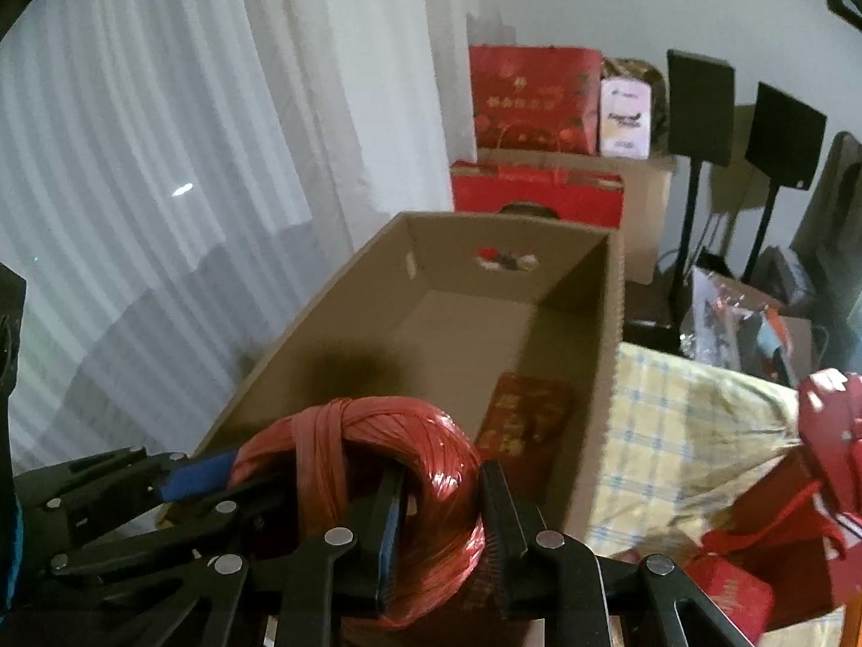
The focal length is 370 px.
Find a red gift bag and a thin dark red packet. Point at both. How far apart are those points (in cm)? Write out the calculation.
Red gift bag: pixel (535, 96), depth: about 47.9 cm
Thin dark red packet: pixel (528, 414), depth: about 30.2 cm
Offset in the image plane: about 51.1 cm
Depth offset = 47.9 - 30.2 = 17.7 cm
Total distance = sqrt(offset in the image plane^2 + depth offset^2) = sqrt(51.1^2 + 17.7^2) = 54.1 cm
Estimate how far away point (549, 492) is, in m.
0.259
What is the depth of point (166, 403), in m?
0.402
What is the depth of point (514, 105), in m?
0.505
